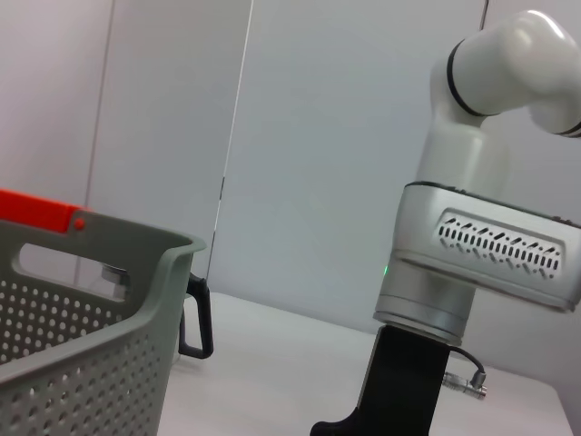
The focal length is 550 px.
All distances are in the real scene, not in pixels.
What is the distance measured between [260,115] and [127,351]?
0.730 metres

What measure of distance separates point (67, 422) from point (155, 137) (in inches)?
21.48

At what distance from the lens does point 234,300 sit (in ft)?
3.220

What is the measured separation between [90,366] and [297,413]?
13.99 inches

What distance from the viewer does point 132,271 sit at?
1.367 feet

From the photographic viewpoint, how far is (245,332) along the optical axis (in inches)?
32.05

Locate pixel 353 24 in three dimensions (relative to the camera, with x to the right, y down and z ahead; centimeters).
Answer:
(11.6, -33.3, 93.6)

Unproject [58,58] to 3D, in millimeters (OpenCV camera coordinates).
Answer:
(-231, -167, 570)

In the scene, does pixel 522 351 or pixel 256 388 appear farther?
pixel 522 351

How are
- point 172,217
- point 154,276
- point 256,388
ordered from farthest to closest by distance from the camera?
1. point 172,217
2. point 256,388
3. point 154,276

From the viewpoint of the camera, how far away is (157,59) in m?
0.732

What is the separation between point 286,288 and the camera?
3.245 feet

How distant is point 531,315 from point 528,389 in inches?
4.64

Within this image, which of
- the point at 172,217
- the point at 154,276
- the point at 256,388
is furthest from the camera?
the point at 172,217

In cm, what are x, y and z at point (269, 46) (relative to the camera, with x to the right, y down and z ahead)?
(-2.7, -30.9, 97.8)

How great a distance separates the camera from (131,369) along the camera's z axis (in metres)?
0.315

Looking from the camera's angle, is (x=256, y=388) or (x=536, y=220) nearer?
(x=536, y=220)

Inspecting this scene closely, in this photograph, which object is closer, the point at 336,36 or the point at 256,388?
the point at 256,388

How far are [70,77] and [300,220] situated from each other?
0.487 metres

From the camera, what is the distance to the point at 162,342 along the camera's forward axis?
1.139ft

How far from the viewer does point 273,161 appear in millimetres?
986

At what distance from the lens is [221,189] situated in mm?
1010

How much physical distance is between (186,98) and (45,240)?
43.0 cm
